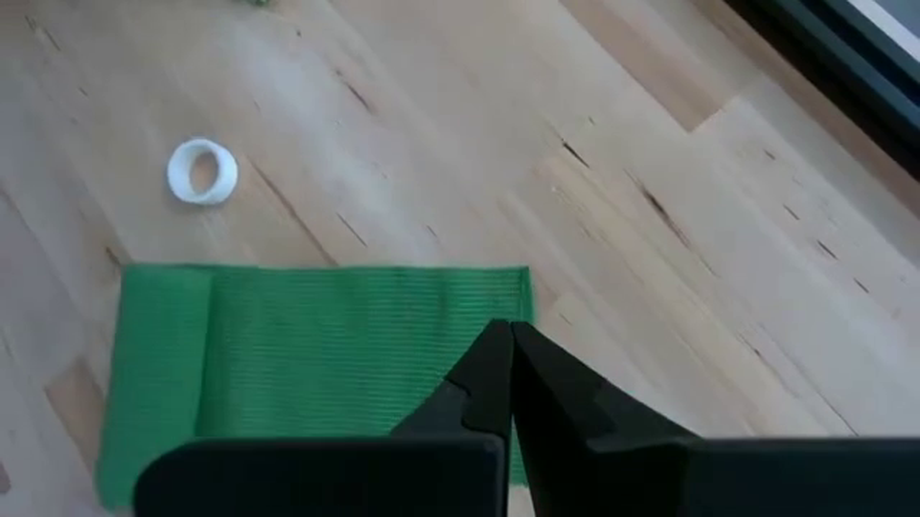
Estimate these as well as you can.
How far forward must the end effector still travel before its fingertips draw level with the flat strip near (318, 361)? Still 105 mm.
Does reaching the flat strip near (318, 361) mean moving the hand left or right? From what I can see, left.
